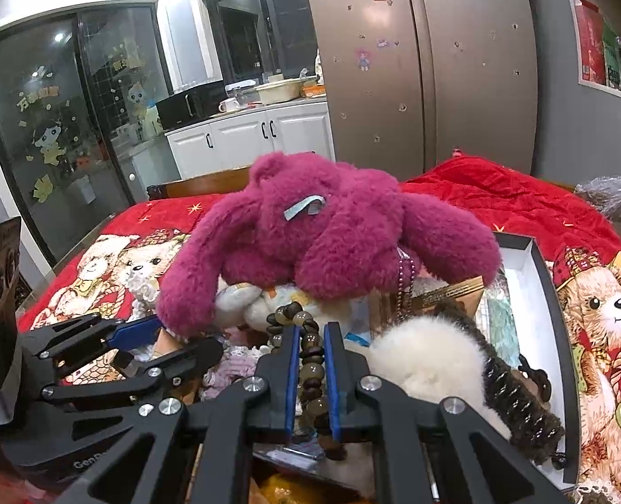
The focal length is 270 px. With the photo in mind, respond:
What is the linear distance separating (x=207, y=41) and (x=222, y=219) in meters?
2.314

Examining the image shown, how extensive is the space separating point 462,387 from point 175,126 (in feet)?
7.119

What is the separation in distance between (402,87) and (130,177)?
1857 mm

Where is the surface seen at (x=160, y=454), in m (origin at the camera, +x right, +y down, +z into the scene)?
(-0.035, 0.046, 0.043)

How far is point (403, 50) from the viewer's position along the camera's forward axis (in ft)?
2.536

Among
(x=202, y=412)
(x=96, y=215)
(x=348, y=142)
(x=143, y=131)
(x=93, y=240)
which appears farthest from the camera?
(x=143, y=131)

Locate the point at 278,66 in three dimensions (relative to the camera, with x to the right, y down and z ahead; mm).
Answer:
(-240, -1392, 1689)

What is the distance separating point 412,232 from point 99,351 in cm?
21.8

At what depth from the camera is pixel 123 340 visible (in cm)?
14.2

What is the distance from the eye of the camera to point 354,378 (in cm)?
8.0

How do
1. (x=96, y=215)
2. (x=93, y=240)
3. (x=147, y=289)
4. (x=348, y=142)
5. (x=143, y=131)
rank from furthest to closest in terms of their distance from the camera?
(x=143, y=131), (x=96, y=215), (x=348, y=142), (x=93, y=240), (x=147, y=289)

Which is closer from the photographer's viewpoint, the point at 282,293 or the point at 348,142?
the point at 282,293

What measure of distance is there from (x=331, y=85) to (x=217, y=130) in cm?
99.5

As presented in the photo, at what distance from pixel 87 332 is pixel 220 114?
184.6 cm

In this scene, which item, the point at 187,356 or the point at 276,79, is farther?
the point at 276,79

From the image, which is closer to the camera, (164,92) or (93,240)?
(93,240)

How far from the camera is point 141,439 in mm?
46

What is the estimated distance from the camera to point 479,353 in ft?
0.298

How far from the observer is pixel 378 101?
93.9 centimetres

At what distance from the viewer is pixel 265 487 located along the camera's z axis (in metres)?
0.097

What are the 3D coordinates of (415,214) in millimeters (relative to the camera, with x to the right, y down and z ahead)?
(62, -22, 153)

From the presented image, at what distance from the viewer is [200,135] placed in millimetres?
1687

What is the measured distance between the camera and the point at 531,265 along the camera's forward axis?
185 millimetres
